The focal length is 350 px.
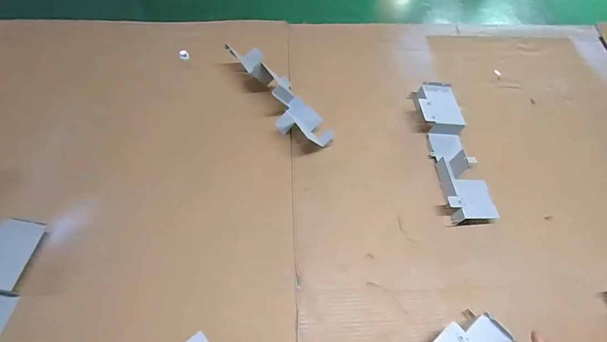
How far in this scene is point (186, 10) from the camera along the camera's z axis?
2311mm

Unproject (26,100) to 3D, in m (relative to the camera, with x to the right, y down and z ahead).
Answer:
(-0.671, -0.170, 0.841)

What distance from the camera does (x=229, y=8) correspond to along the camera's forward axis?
2.340m

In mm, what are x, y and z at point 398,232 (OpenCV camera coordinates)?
(177, 115, 645)

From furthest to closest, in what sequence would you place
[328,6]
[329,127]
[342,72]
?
1. [328,6]
2. [342,72]
3. [329,127]

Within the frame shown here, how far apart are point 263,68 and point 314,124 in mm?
163

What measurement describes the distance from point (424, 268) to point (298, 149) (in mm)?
336

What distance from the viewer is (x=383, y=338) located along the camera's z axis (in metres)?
0.551

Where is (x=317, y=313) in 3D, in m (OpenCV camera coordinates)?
(0.023, 0.235, 0.572)

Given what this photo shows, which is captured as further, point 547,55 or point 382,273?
point 547,55

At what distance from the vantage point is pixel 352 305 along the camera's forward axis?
1.909ft

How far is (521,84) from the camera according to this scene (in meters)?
0.858

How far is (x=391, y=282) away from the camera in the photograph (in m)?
0.597

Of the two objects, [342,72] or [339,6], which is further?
[339,6]

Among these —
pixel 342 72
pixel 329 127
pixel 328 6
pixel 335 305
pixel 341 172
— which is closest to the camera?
pixel 335 305

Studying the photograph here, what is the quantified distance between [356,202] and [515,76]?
561 mm

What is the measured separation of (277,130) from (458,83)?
18.97 inches

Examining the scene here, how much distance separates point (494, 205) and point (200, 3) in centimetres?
228.2

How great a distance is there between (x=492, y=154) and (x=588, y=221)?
8.23 inches

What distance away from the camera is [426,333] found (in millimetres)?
551

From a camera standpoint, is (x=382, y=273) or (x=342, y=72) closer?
(x=382, y=273)

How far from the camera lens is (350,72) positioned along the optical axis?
0.843 meters

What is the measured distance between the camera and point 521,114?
821mm
